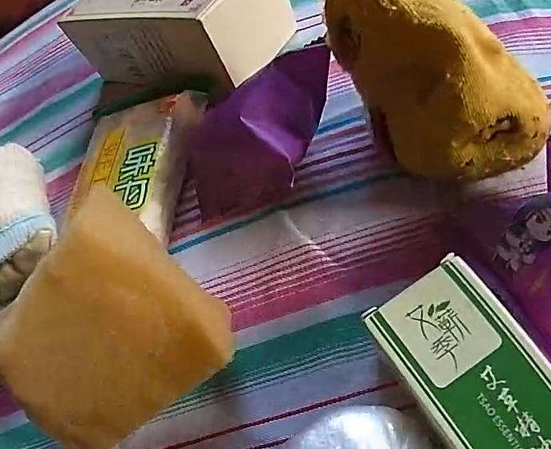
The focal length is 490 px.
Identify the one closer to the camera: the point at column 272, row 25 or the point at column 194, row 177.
the point at column 194, row 177

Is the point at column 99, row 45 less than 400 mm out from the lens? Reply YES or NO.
YES

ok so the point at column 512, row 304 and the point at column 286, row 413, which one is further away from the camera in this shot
the point at column 286, row 413

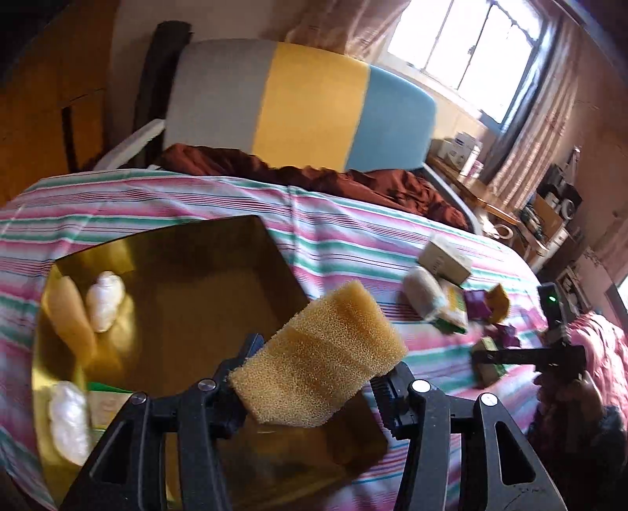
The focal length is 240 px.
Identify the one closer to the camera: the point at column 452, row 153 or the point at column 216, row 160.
the point at column 216, row 160

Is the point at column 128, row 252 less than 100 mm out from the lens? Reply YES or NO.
NO

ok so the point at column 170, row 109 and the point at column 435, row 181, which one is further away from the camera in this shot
the point at column 435, row 181

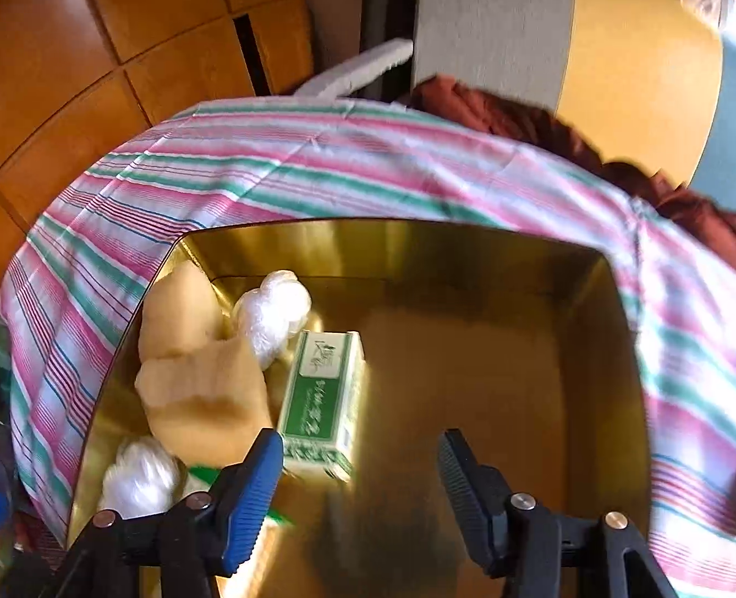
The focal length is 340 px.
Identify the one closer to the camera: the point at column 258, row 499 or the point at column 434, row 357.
the point at column 258, row 499

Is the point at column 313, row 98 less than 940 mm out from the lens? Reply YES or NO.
YES

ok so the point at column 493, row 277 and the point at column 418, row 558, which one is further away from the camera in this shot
the point at column 493, row 277

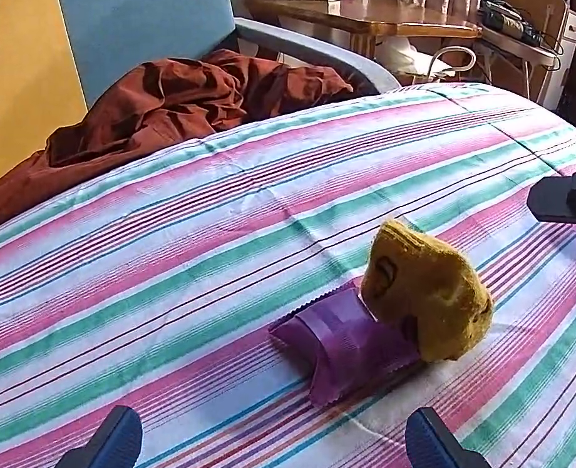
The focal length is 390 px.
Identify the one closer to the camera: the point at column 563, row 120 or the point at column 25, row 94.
the point at column 563, row 120

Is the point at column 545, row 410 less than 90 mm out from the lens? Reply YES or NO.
NO

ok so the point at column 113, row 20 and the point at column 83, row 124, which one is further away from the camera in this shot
the point at column 113, row 20

